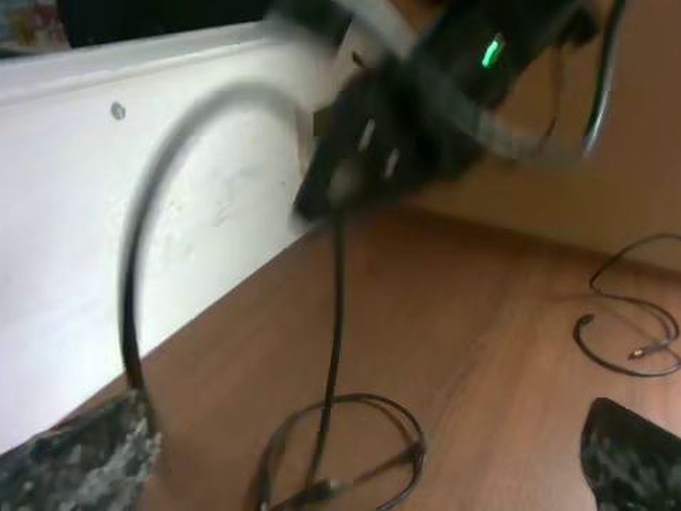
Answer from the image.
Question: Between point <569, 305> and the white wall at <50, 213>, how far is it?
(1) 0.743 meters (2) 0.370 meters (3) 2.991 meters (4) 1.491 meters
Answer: 1

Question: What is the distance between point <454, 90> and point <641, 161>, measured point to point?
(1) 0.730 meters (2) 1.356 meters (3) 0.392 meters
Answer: 1

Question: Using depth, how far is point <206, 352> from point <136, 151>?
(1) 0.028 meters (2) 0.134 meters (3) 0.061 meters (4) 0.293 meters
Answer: 4

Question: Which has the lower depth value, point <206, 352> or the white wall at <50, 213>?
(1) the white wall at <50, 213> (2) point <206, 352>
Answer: 1

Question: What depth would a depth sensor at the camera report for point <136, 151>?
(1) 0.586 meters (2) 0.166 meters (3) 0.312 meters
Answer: 1

